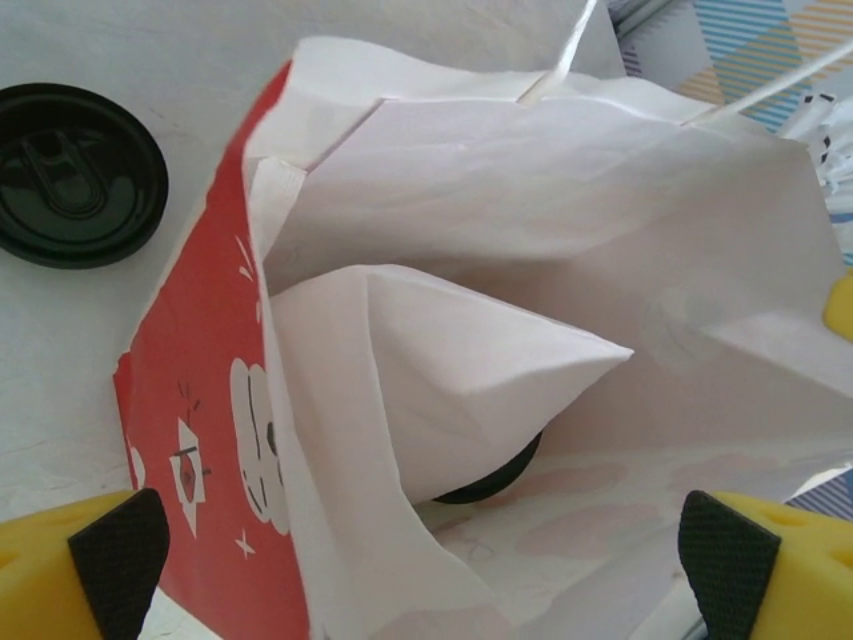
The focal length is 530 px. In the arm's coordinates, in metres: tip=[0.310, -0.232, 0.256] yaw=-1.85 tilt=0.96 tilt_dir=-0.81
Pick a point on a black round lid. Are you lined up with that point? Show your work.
Black round lid: pixel (84, 180)
Spot straight below the gripper: (159, 509)
Offset right in the picture ~ -0.065 m
Offset up in the picture ~ 0.164 m
Picture right, in the arm's axes = (cos(yaw), sin(yaw)) = (cos(-1.85), sin(-1.85)) = (-0.276, -0.961)
Picture up, in the arm's axes = (-sin(yaw), cos(yaw)) = (0.961, -0.276)
Move = offset right * picture right + offset up * picture up = -0.065 * (-0.276, -0.961) + 0.164 * (0.961, -0.276) = (0.176, 0.017) m
New position = tip + move = (0.310, -0.232) + (0.176, 0.017) = (0.486, -0.215) m
Distance to move = sqrt(0.176**2 + 0.017**2) = 0.177 m
Lined up (within 0.02 m)? 0.177 >= 0.02, so no
